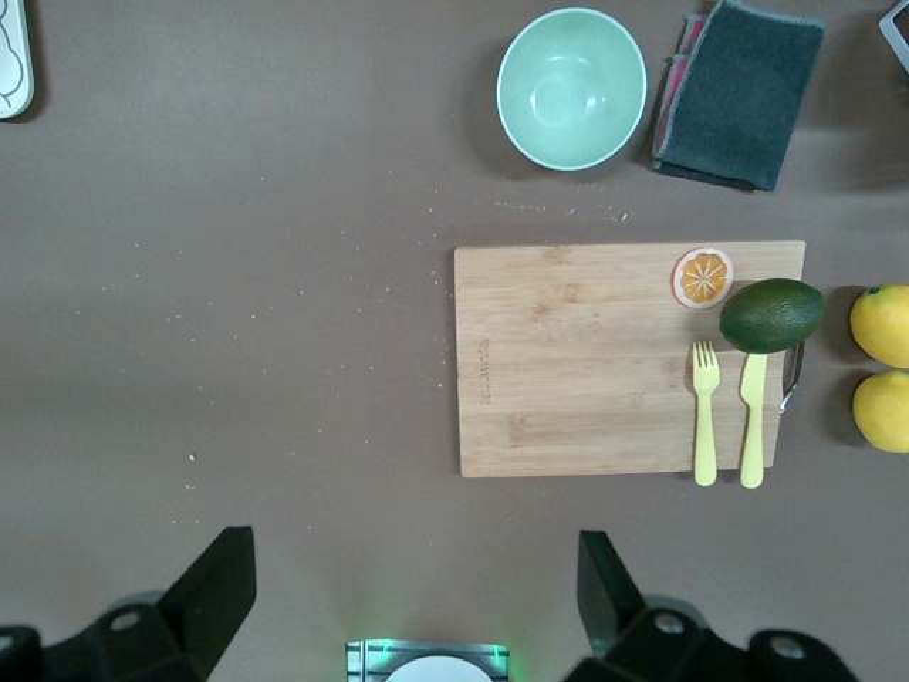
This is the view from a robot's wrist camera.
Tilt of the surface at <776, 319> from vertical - 72°
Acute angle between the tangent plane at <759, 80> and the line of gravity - 86°
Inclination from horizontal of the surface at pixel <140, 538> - 0°
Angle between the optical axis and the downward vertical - 16°
